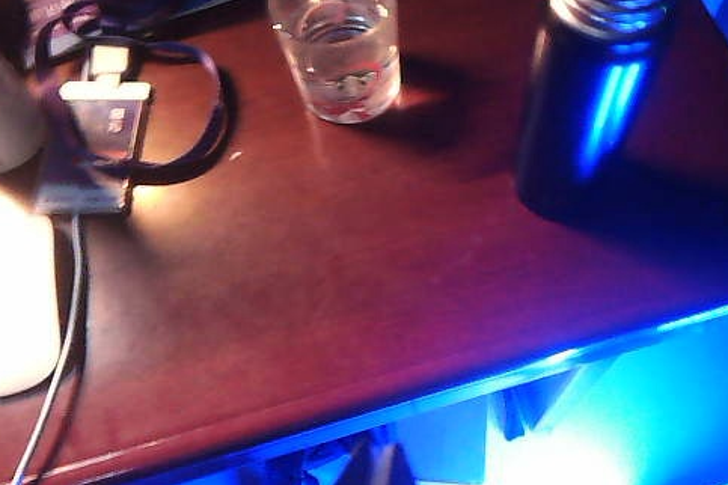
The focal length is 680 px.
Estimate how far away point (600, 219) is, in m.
0.458
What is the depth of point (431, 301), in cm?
43.2
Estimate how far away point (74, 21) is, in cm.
52.1
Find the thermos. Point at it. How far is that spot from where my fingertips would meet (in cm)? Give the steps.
Where the fingertips would meet: at (379, 453), depth ≈ 9.5 cm
Thermos: at (602, 73), depth ≈ 31.9 cm
Forward = object depth − fingertip depth = 31.9 − 9.5 = 22.4 cm
Right of the fingertips ≈ 8.2 cm
Down from the fingertips ≈ -8.8 cm
Total distance = √(forward² + right² + down²) = √(22.4² + 8.2² + (-8.8)²) = 25.4 cm
